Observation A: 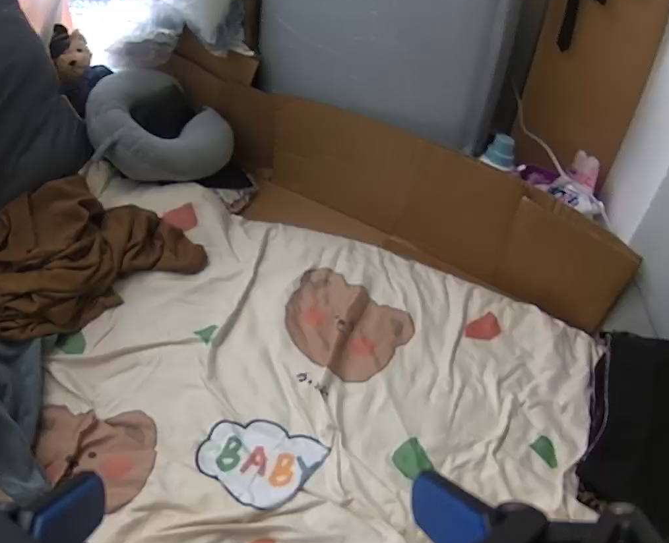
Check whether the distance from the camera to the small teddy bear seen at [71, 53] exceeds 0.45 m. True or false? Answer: true
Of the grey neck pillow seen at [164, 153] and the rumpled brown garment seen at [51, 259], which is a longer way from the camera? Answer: grey neck pillow
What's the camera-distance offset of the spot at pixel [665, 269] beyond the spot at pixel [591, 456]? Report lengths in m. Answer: 0.134
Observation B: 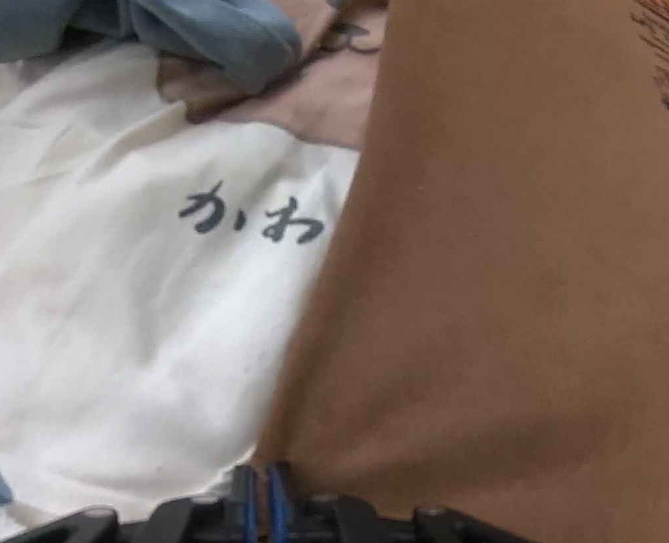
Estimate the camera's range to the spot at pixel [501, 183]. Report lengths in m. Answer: 0.193
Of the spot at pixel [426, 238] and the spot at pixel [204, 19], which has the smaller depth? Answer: spot at pixel [204, 19]
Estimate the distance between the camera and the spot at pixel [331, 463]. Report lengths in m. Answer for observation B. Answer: 0.149
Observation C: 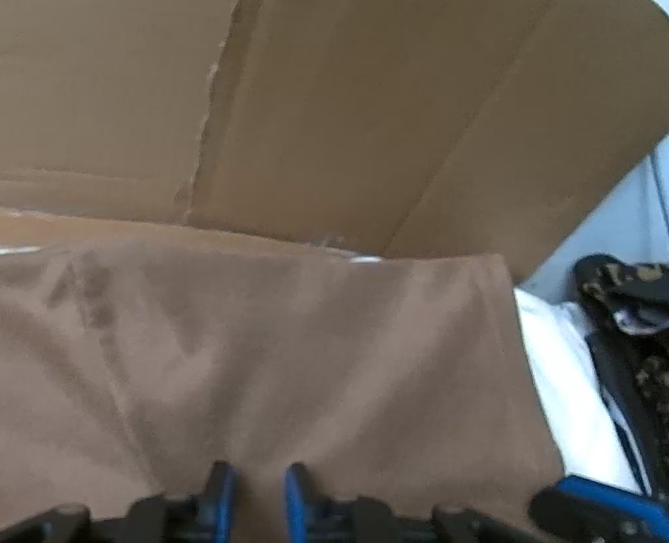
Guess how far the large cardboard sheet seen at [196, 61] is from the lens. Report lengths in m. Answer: 0.195
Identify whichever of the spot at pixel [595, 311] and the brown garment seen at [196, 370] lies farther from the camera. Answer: spot at pixel [595, 311]
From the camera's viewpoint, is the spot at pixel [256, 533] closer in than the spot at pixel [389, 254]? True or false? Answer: true
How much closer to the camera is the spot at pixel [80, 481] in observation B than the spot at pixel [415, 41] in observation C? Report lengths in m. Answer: 0.062
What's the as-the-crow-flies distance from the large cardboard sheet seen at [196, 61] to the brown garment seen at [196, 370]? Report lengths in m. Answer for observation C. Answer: 0.133
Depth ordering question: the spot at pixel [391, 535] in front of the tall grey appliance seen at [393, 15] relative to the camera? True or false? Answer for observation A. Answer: true
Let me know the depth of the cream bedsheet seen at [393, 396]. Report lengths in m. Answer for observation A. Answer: 0.685
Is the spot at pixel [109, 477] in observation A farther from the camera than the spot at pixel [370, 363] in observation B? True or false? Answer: true
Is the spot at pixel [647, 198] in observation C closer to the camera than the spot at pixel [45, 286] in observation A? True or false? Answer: true
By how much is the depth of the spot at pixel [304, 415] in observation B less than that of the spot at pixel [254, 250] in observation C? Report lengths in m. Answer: 0.104
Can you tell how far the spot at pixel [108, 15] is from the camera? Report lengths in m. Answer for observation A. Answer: 0.852
